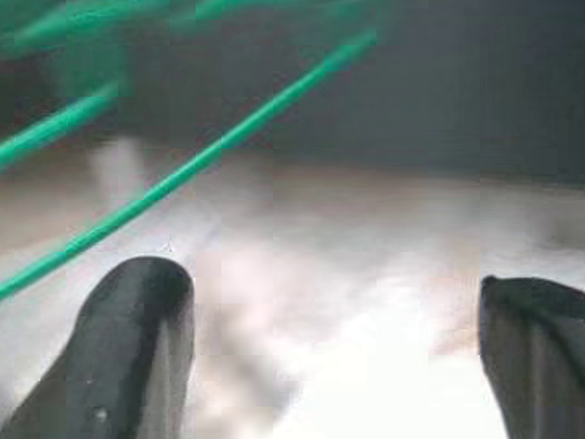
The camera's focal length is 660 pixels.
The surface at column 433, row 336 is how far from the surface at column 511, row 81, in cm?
38.7 cm

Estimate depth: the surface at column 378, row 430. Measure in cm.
89.1 cm

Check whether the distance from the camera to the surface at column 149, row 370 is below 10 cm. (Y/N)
Y

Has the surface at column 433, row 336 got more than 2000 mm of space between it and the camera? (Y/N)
N

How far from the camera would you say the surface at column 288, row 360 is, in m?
0.975 m

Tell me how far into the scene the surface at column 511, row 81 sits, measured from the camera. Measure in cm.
82.8 cm

